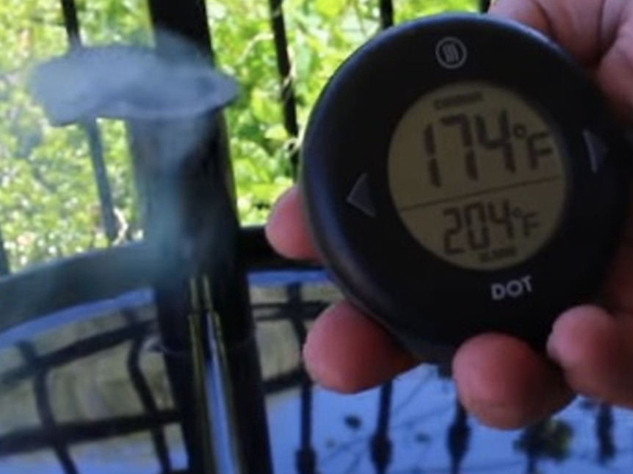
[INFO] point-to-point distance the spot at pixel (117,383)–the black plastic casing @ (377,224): 15.5 cm
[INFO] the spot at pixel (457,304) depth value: 58.6 cm
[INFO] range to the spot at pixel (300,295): 74.8 cm
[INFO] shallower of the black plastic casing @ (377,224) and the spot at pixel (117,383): the black plastic casing @ (377,224)
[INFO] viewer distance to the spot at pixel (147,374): 71.3 cm
